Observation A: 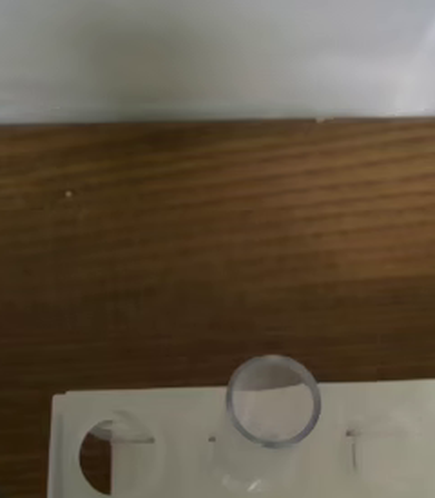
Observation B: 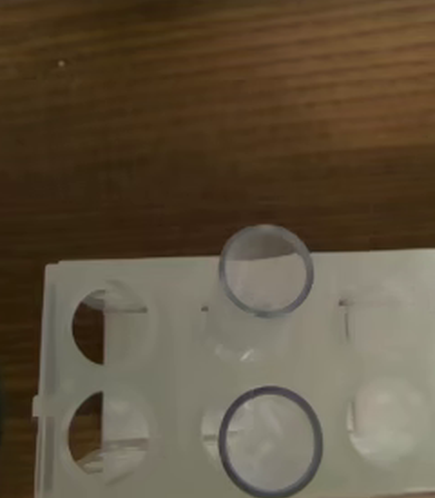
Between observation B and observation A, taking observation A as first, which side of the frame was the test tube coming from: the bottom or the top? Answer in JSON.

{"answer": "the bottom"}

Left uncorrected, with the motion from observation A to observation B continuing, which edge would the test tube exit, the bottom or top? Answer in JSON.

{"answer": "top"}

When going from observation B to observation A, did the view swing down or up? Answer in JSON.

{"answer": "up"}

